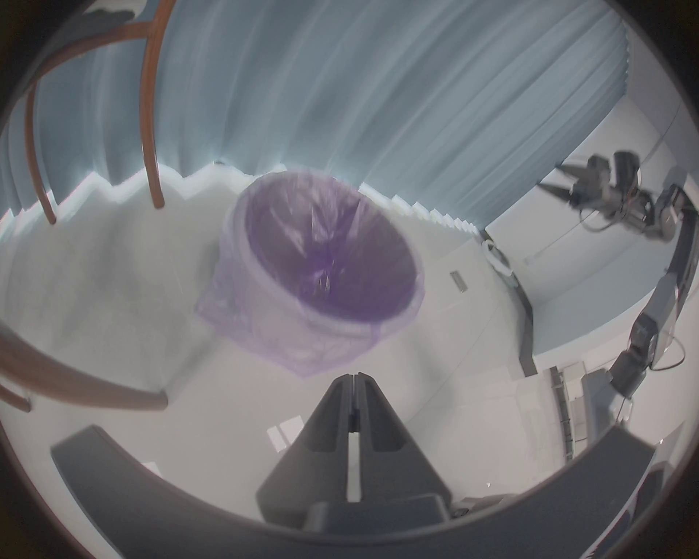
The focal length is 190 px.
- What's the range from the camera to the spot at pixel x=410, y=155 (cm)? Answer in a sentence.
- The distance between the lens and the spot at pixel x=410, y=155 is 67.8 centimeters.
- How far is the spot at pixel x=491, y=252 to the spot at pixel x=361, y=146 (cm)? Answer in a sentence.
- Taking depth into account, the spot at pixel x=491, y=252 and the spot at pixel x=361, y=146 are 163.8 centimeters apart.
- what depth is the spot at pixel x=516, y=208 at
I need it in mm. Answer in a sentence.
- The spot at pixel x=516, y=208 sits 1480 millimeters from the camera.
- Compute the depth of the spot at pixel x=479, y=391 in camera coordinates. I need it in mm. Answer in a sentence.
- The spot at pixel x=479, y=391 is at a depth of 541 millimeters.
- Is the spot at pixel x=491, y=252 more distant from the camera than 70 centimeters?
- yes
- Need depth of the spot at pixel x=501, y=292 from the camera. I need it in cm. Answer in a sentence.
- Looking through the camera, the spot at pixel x=501, y=292 is about 124.9 centimeters away.
